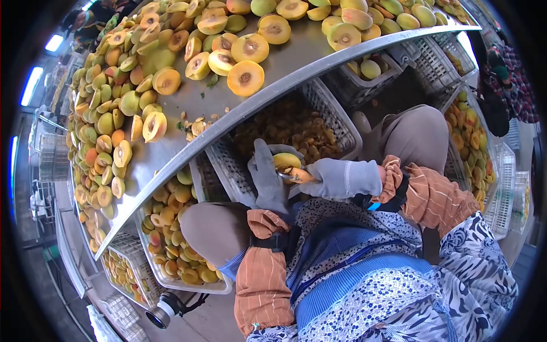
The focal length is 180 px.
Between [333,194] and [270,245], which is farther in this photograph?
[270,245]

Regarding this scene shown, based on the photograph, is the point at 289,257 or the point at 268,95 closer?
the point at 268,95

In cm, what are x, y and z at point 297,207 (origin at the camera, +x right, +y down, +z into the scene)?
(4.6, 8.0, 44.4)

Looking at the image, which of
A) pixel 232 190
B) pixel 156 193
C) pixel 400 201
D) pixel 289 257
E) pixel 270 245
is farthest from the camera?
pixel 156 193

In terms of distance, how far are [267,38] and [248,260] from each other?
0.394 meters

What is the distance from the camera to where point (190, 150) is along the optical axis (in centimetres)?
24.7

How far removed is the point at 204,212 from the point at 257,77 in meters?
0.246

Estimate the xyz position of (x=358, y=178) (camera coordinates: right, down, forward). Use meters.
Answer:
(0.110, 0.003, 0.226)

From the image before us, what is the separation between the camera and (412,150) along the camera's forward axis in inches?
9.05

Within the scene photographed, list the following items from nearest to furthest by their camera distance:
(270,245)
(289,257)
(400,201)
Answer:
(400,201)
(270,245)
(289,257)

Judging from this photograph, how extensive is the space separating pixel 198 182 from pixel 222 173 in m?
0.088

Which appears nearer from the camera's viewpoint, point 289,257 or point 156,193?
point 289,257

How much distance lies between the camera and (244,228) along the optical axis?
0.320 meters

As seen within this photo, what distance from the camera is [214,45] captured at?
0.250m

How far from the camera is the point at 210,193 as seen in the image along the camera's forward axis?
0.535 m

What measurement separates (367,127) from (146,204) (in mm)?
842

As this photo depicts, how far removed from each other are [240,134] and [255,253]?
51.0 cm

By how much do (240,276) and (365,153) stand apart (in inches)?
20.59

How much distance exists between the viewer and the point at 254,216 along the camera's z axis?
0.891 ft

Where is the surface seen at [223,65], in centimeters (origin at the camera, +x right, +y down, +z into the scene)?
(-9.6, -18.9, 24.4)

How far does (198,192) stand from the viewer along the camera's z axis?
1.459 ft

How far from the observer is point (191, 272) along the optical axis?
466mm

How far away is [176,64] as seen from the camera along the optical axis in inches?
11.59
